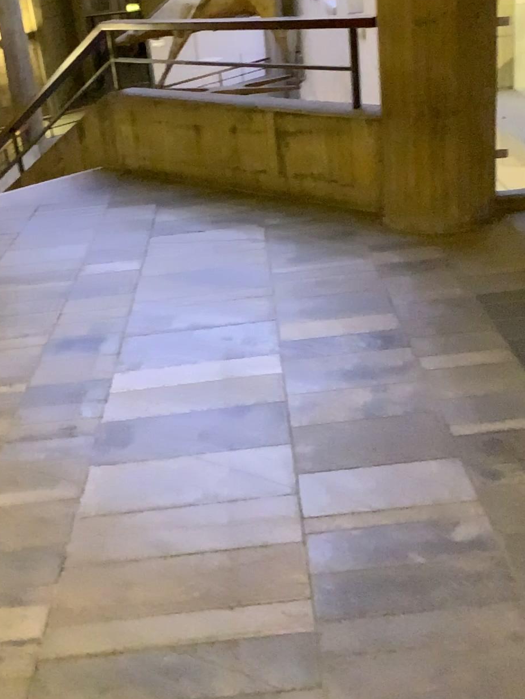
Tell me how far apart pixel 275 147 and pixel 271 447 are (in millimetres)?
2633

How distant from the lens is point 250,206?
488 centimetres

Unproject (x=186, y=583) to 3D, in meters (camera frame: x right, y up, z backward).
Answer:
(-0.18, -0.54, -2.13)

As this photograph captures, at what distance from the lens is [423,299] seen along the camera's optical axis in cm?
349

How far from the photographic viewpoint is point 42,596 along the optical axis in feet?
6.99

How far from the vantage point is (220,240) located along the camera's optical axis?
173 inches

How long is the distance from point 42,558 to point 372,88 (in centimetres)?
298

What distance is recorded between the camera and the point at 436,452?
8.27 ft

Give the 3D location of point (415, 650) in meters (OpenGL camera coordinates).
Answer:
(0.31, -0.61, -1.87)

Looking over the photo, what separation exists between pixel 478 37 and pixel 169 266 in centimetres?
169

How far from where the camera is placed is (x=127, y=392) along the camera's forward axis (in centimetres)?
302

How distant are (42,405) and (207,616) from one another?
1.23m

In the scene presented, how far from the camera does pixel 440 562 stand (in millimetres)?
2100

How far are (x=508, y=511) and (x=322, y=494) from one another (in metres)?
0.47

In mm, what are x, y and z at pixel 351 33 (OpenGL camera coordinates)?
(431, 1527, -4291)

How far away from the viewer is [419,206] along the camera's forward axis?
4.18 m

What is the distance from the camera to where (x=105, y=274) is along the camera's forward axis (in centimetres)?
413

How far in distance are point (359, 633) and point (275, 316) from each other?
5.65 ft
